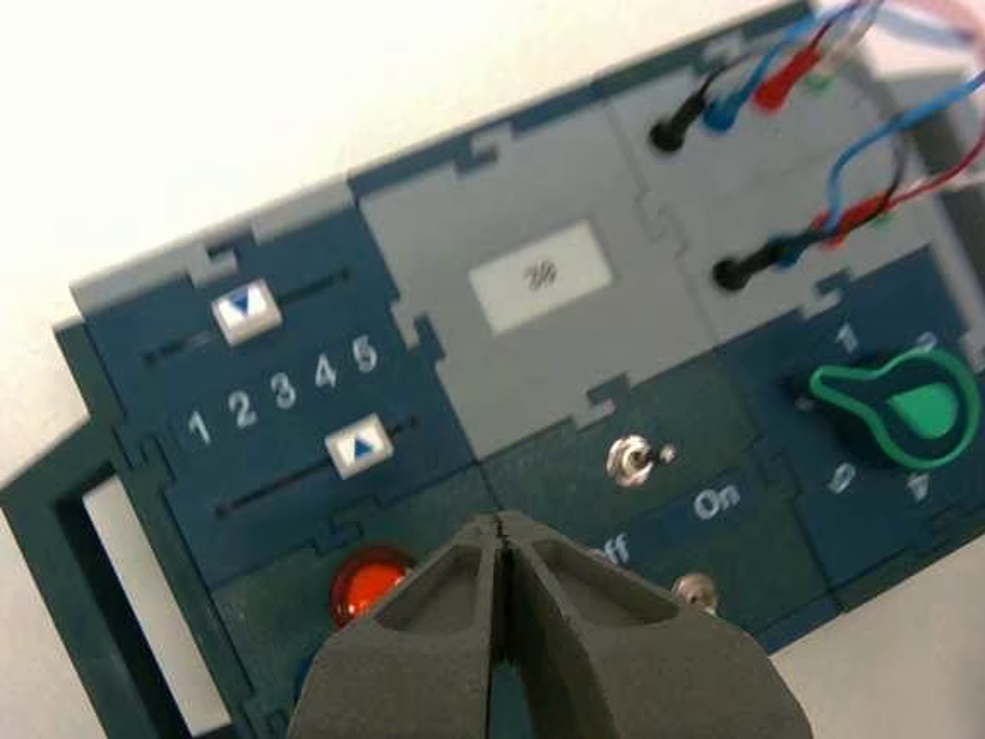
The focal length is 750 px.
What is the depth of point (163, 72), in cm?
33.8
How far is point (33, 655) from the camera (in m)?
0.315
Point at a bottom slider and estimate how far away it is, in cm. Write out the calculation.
Location: (362, 448)
Endpoints: (331, 460), (386, 433)
Span in the image = √((386 − 331)² + (460 − 433)²) = 61 px
True span ≈ 2.0 cm
Depth = focal length × true span / span in the image = 750 × 2.0 / 61 = 24.6 cm
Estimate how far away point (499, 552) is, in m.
0.118
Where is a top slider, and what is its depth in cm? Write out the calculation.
Location: (247, 312)
Endpoints: (220, 325), (272, 299)
Span in the image = √((272 − 220)² + (325 − 299)²) = 58 px
True span ≈ 1.8 cm
Depth = focal length × true span / span in the image = 750 × 1.8 / 58 = 23.3 cm
